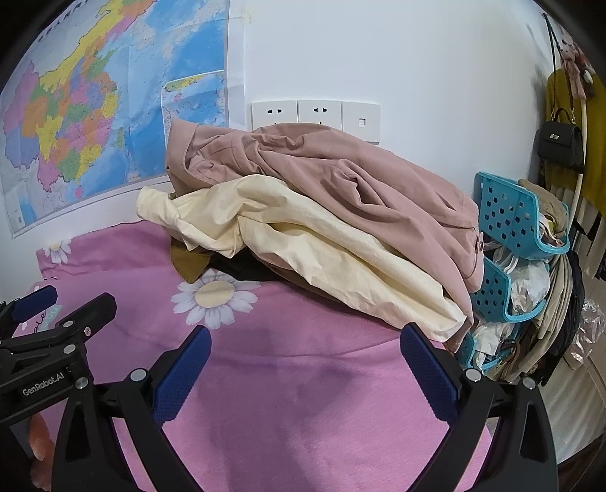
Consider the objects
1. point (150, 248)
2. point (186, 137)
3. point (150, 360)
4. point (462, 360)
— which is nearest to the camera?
point (150, 360)

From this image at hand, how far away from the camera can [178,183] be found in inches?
11.84

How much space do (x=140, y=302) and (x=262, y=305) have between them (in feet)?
0.667

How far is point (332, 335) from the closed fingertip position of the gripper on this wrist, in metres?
0.143

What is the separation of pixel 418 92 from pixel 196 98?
0.470 meters

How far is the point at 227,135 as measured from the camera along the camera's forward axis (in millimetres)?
289

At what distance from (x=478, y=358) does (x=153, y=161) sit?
96.2cm

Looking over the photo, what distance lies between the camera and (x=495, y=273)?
1.469 ft

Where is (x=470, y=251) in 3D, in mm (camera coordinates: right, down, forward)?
(214, -11, 245)

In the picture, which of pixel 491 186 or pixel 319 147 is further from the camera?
pixel 491 186

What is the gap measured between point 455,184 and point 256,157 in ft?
1.770

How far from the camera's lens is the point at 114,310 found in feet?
0.377

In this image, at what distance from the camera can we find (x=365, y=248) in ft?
0.764

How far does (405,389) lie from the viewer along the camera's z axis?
19.2 cm

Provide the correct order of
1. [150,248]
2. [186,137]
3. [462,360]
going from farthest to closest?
[462,360] → [150,248] → [186,137]

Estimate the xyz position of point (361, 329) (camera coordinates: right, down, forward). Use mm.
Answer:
(68, 83, 264)

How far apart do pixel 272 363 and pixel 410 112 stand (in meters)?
0.547

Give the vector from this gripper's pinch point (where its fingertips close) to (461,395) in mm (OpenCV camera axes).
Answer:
(53, 10, -73)

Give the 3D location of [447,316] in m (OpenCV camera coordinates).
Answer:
(0.164, 0.065, 0.226)

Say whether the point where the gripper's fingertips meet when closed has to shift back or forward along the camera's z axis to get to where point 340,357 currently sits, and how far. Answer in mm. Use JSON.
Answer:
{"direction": "forward", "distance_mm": 102}

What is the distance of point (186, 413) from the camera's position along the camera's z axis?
0.169 meters

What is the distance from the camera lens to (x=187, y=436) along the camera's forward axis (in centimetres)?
14.8

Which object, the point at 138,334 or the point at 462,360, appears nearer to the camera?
the point at 138,334

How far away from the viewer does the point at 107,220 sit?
40.2cm

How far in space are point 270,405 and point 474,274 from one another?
0.285 meters

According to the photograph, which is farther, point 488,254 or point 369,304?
point 488,254

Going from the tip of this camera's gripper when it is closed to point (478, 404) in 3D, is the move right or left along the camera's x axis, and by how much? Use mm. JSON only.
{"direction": "right", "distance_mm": 53}
